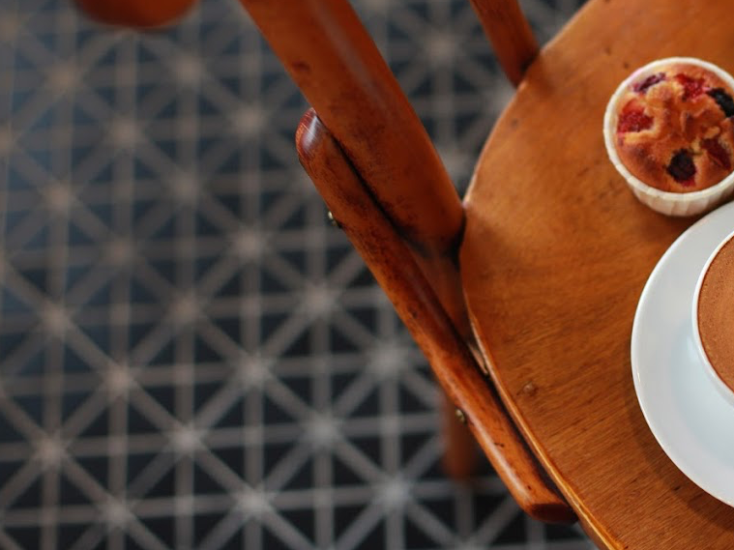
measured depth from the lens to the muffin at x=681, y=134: 825 mm
